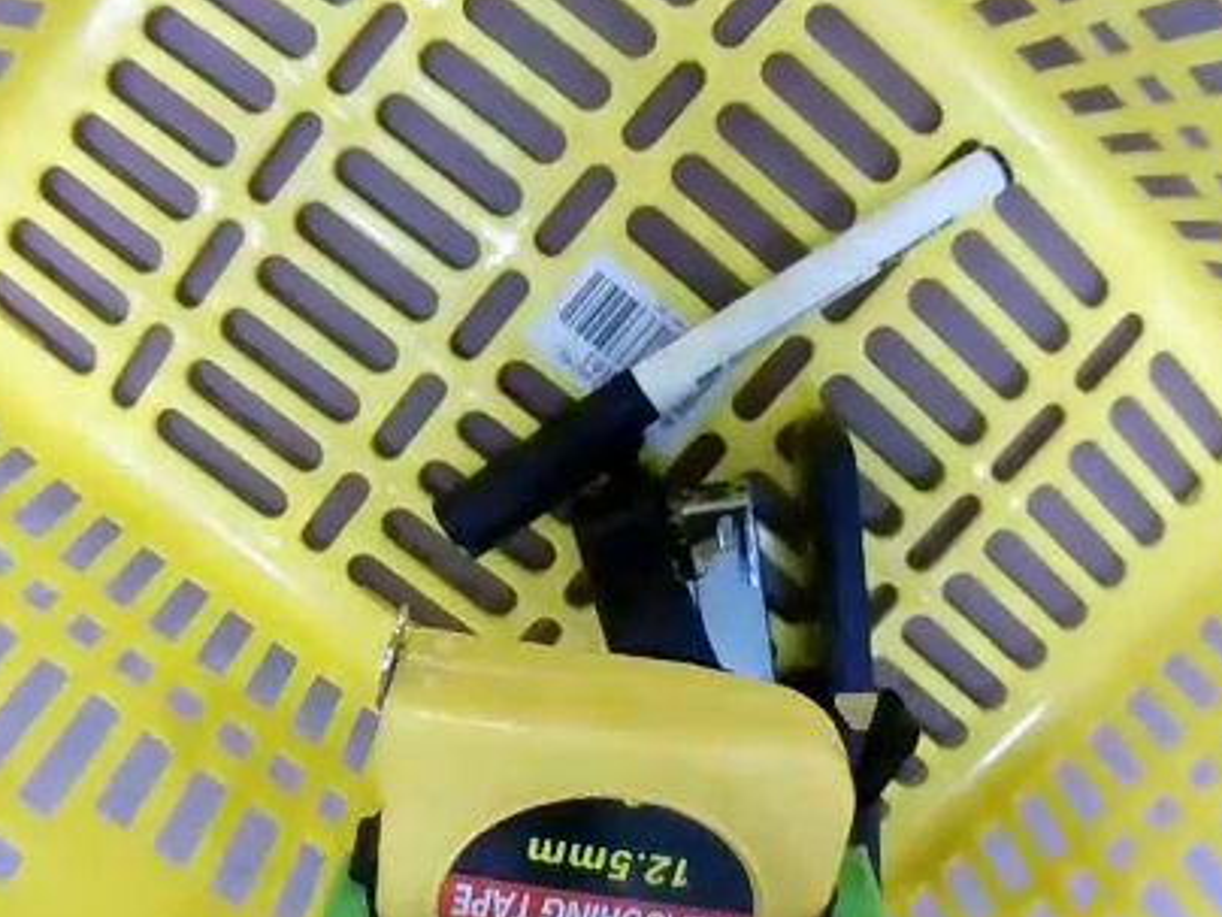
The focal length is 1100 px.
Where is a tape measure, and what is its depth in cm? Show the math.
Location: (612, 830)
Edges: (383, 821), (833, 880)
Size in the image = sqrt((833 - 383)**2 + (880 - 821)**2) = 454 px
Real size ~ 5.1 cm
Distance = focal length * real size / size in the image = 1100 * 5.1 / 454 = 12.4 cm
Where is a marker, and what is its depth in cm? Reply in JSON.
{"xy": [600, 428], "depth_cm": 21.1}
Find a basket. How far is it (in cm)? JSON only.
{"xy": [116, 186], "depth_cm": 20.8}
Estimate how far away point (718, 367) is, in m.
0.216
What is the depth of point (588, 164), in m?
0.209
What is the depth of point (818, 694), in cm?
22.9
